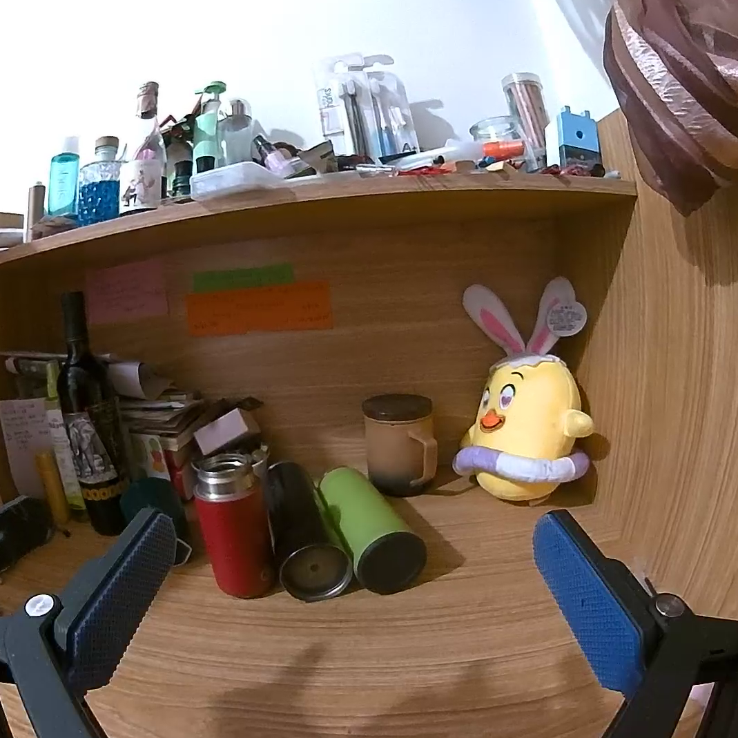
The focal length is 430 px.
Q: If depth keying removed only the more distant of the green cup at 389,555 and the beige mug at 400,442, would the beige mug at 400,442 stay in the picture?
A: no
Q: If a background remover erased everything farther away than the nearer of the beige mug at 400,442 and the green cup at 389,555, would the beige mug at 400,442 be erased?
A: yes
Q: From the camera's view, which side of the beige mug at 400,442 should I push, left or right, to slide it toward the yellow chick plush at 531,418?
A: left
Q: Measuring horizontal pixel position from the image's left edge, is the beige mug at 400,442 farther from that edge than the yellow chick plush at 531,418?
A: no
